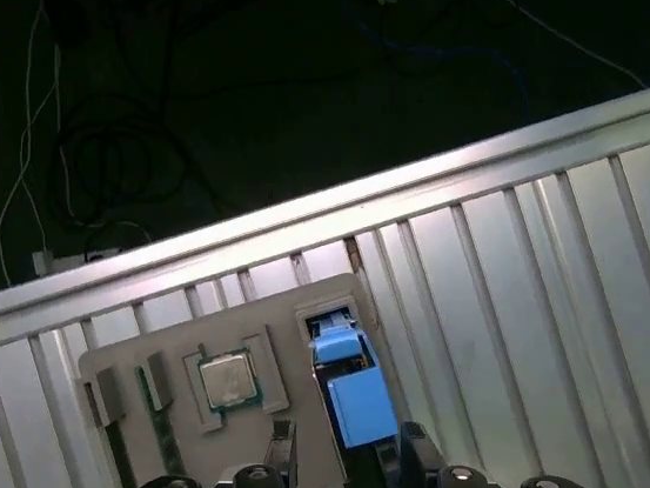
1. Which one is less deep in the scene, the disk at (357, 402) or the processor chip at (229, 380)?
The disk.
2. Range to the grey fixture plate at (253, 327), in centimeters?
31.5 cm.
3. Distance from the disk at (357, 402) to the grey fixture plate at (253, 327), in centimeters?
15.7 cm.
